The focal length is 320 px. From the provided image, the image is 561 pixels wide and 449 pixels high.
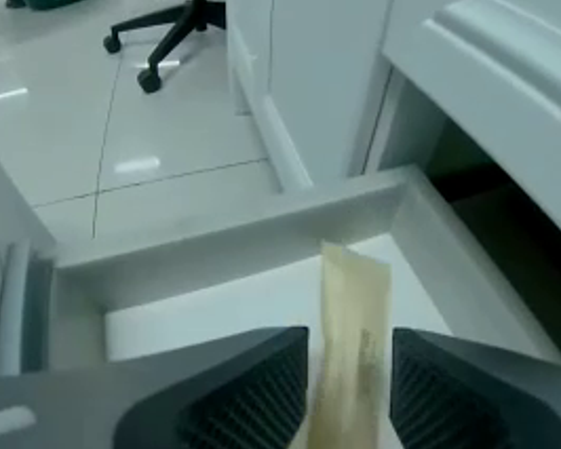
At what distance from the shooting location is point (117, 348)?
188 mm

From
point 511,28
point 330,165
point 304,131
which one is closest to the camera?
point 511,28

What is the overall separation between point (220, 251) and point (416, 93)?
0.463 feet

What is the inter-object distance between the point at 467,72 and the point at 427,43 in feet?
0.088

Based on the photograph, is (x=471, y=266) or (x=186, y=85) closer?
(x=471, y=266)

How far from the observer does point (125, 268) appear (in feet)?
0.568

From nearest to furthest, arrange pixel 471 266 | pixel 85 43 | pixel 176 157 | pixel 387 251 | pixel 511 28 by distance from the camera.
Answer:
pixel 511 28, pixel 471 266, pixel 387 251, pixel 176 157, pixel 85 43

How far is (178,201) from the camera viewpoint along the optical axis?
0.642 meters

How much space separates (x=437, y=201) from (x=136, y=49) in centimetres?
124.8

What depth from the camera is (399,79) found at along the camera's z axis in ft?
0.489

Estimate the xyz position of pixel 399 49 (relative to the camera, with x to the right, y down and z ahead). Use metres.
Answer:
(0.054, -0.082, 0.128)

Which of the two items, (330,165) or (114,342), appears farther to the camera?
(330,165)

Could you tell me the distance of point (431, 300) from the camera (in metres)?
0.199

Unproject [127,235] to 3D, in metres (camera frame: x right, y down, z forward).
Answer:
(-0.083, 0.007, 0.171)

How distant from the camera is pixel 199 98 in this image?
0.849m

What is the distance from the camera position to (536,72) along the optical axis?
0.067 metres

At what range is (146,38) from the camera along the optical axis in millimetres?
1101

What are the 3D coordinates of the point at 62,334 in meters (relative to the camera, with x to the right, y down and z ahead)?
(-0.113, 0.058, 0.153)

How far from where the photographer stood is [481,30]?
8.1cm

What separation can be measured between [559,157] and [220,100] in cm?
87.1

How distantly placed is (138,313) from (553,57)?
0.772ft

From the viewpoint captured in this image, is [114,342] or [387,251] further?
[387,251]

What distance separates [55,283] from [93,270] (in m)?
0.021
